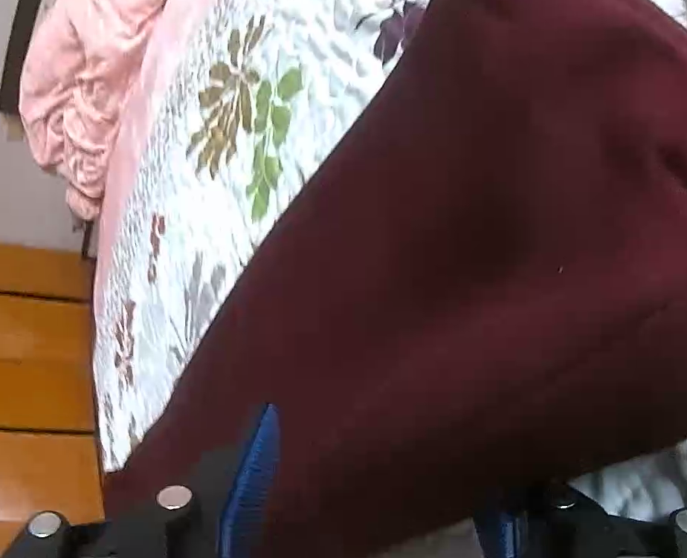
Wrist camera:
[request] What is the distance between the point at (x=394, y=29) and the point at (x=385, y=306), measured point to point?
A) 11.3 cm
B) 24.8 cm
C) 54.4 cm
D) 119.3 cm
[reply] A
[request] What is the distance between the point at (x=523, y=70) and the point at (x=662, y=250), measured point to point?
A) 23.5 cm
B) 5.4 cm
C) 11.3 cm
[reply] B
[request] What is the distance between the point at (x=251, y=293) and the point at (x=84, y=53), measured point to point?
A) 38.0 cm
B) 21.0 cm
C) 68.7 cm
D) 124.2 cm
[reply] D
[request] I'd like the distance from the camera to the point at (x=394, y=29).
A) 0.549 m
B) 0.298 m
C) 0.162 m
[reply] C
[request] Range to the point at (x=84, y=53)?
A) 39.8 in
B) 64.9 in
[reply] A
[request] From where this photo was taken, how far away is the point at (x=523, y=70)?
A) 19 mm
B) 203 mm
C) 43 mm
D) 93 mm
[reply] D
